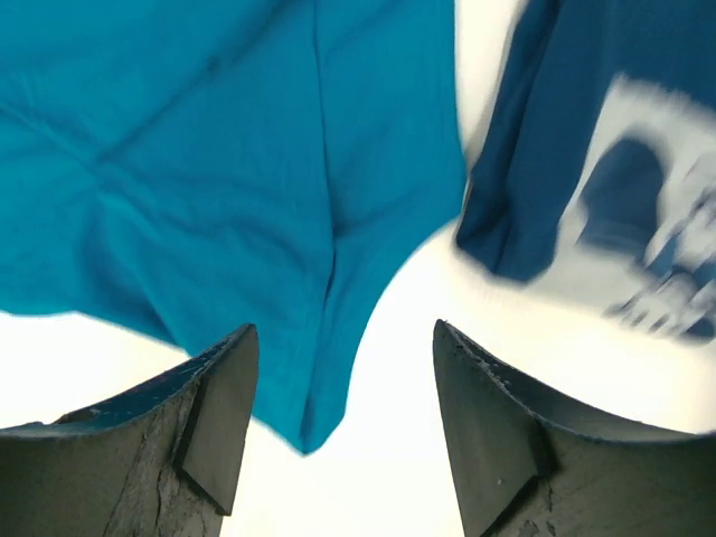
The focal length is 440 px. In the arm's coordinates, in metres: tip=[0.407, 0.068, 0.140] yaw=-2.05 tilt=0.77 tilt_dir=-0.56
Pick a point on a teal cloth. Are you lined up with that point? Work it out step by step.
Teal cloth: at (224, 168)
Spot straight below the gripper: (332, 284)
Error right in the image ≈ -0.064 m
Error up in the image ≈ 0.069 m
Image right, in the arm's axes = (cos(yaw), sin(yaw)) = (cos(-2.05), sin(-2.05)) = (-0.461, -0.887)
Image up, in the arm's axes = (-sin(yaw), cos(yaw)) = (0.887, -0.461)
Move = error right × image right + error up × image up = -0.064 × (-0.461, -0.887) + 0.069 × (0.887, -0.461) = (0.091, 0.025) m
Goal = tip + move = (0.407, 0.068) + (0.091, 0.025) = (0.498, 0.093) m
Distance to move = √(0.091² + 0.025²) = 0.094 m
Lined up (within 0.02 m)? 0.094 ≥ 0.02, so no
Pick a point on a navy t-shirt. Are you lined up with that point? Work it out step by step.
Navy t-shirt: at (526, 190)
Spot straight below the gripper: (332, 284)
Error right in the image ≈ 0.105 m
Error up in the image ≈ 0.057 m
Image right, in the arm's axes = (cos(yaw), sin(yaw)) = (cos(-2.05), sin(-2.05)) = (-0.461, -0.887)
Image up, in the arm's axes = (-sin(yaw), cos(yaw)) = (0.887, -0.461)
Move = error right × image right + error up × image up = 0.105 × (-0.461, -0.887) + 0.057 × (0.887, -0.461) = (0.002, -0.119) m
Goal = tip + move = (0.407, 0.068) + (0.002, -0.119) = (0.409, -0.051) m
Distance to move = √(0.002² + (-0.119)²) = 0.119 m
Lined up (within 0.02 m)? 0.119 ≥ 0.02, so no
